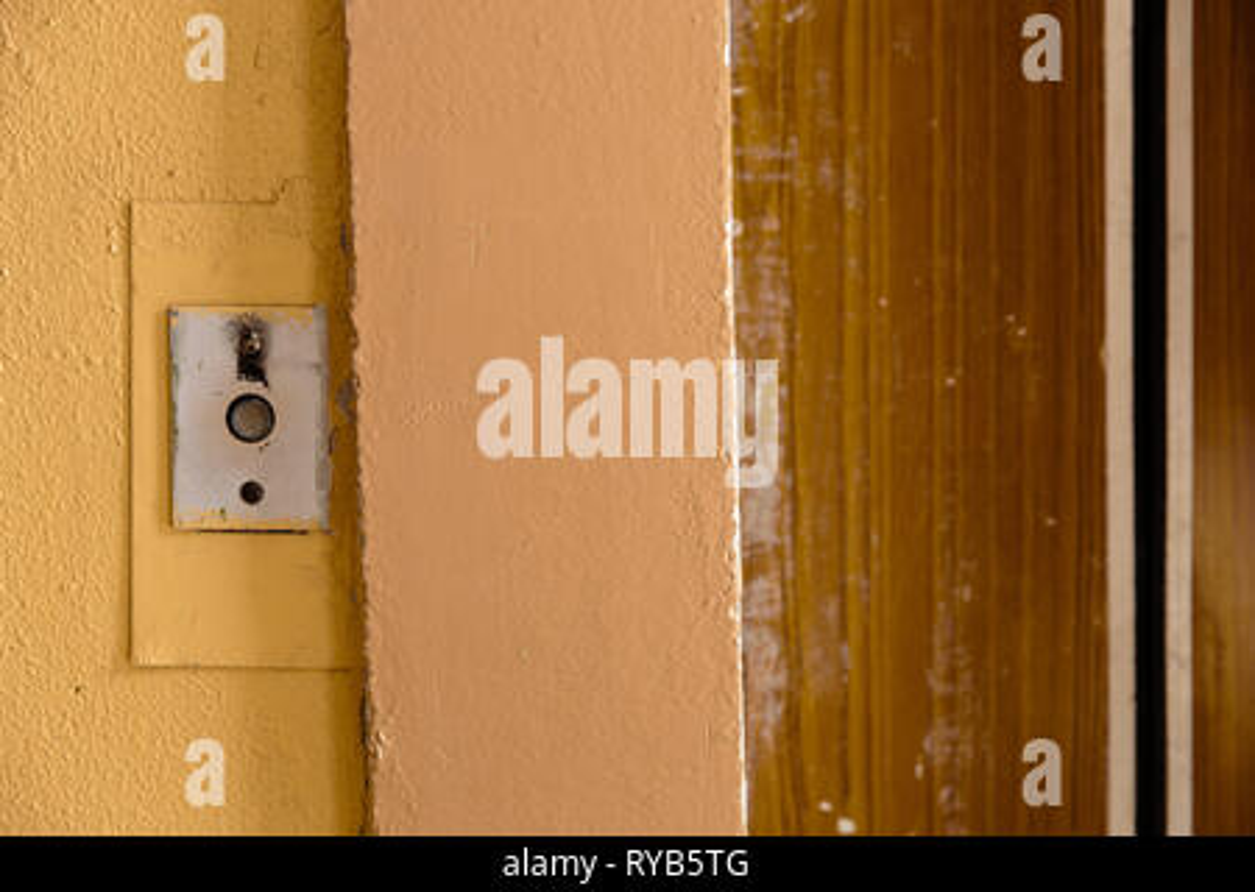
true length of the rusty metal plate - 11.5 cm.
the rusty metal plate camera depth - 70.7 cm.
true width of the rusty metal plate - 7.9 cm.
